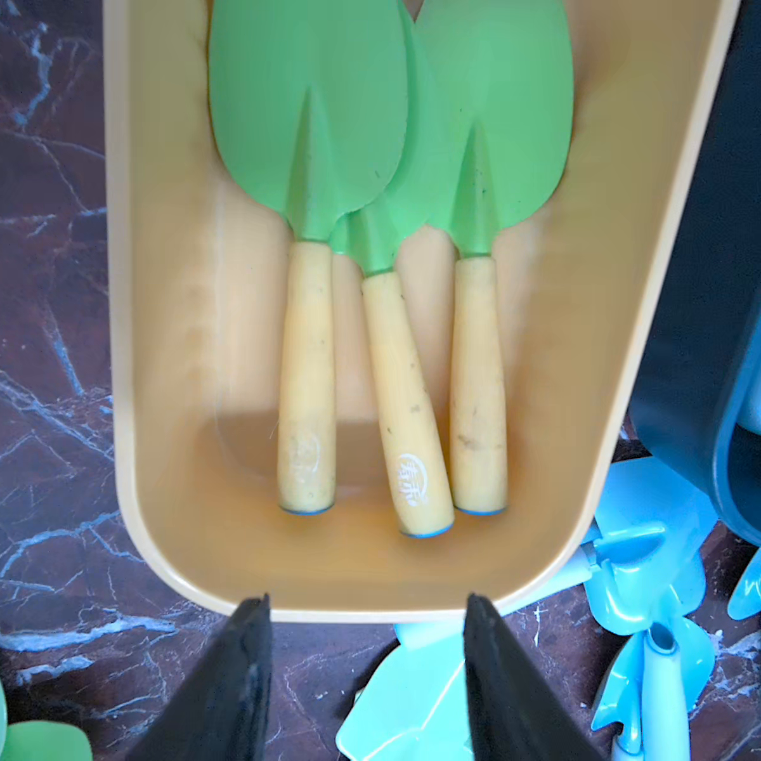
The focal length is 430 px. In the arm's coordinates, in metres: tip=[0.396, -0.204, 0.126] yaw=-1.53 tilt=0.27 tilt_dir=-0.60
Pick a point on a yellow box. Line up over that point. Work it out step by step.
Yellow box: pixel (181, 560)
Going straight down, the gripper lands at: (333, 459)
Offset right in the image ≈ -0.054 m
Offset up in the image ≈ -0.018 m
Image right, in the arm's axes = (cos(yaw), sin(yaw)) = (cos(-1.53), sin(-1.53)) = (0.041, -0.999)
Image up, in the arm's axes = (-sin(yaw), cos(yaw)) = (0.999, 0.041)
Move = offset right * image right + offset up * image up = -0.054 * (0.041, -0.999) + (-0.018) * (0.999, 0.041) = (-0.020, 0.053) m
Goal = tip + move = (0.396, -0.204) + (-0.020, 0.053) = (0.376, -0.151) m
Distance to move = sqrt((-0.020)^2 + 0.053^2) = 0.057 m
Lined up before moving (within 0.02 m)? 0.057 >= 0.02, so no
